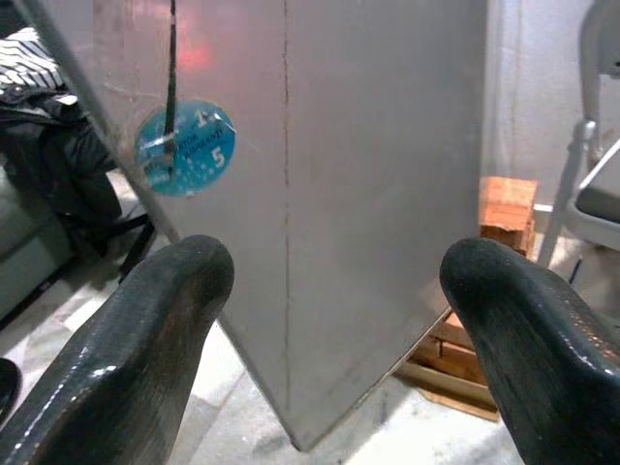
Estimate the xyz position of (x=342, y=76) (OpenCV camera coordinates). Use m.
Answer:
(0.028, -0.146, 0.368)

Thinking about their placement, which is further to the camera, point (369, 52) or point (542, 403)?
point (369, 52)

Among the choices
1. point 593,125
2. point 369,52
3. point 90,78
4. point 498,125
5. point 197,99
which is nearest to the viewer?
point 90,78

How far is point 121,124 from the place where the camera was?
0.804 feet

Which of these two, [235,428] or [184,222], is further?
[235,428]

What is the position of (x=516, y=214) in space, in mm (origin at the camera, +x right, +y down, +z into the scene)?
(464, -39, 887)

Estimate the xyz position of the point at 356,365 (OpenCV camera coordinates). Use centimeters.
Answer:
(6.7, 20.4, 60.0)

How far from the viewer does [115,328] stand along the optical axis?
0.06 meters

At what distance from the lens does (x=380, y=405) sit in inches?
34.12

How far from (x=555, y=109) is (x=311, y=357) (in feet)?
2.65

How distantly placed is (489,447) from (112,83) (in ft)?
2.85

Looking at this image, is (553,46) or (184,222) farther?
(553,46)

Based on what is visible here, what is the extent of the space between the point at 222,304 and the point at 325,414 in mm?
548

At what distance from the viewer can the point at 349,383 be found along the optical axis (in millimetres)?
605

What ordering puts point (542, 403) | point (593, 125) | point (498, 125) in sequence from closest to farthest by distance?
point (542, 403), point (593, 125), point (498, 125)

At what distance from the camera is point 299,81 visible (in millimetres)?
335

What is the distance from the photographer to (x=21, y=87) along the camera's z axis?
3.555ft

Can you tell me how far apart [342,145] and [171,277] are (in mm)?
343

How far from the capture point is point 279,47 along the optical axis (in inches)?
12.20

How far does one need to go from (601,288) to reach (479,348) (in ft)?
3.41

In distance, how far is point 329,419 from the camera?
599 mm

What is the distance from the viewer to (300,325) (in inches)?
17.70
